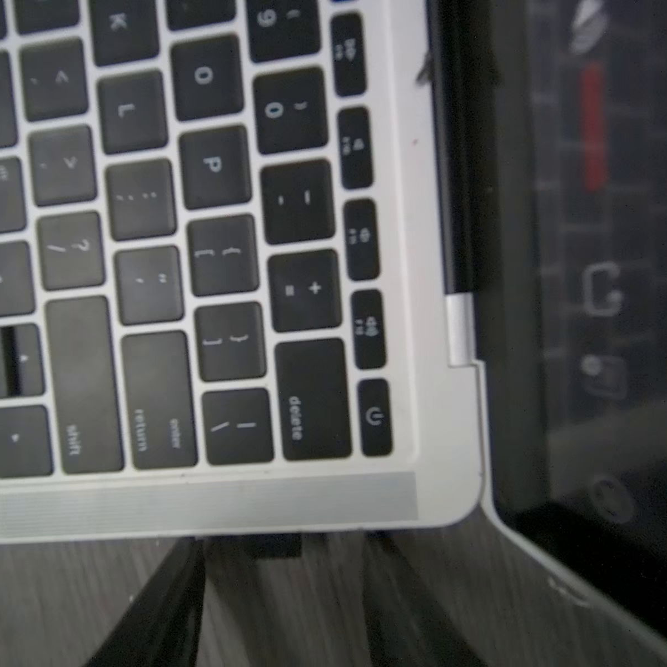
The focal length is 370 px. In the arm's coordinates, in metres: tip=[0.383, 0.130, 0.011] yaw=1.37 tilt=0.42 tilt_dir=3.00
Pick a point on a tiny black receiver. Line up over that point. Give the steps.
Tiny black receiver: at (272, 547)
Going straight down, the gripper lands at: (292, 549)
Gap right in the image: about -0.005 m
Gap up in the image: about 0.003 m
Image right, in the arm's axes = (cos(yaw), sin(yaw)) = (cos(1.37), sin(1.37)) = (0.199, 0.980)
Image up, in the arm's axes = (-sin(yaw), cos(yaw)) = (-0.980, 0.199)
Move = gap right * image right + gap up * image up = -0.005 * (0.199, 0.980) + 0.003 * (-0.980, 0.199) = (-0.004, -0.004) m
New position = tip + move = (0.383, 0.130) + (-0.004, -0.004) = (0.379, 0.126) m
Distance to move = sqrt((-0.004)^2 + (-0.004)^2) = 0.006 m
Lined up before the move (within 0.02 m)? 0.006 < 0.02, so yes
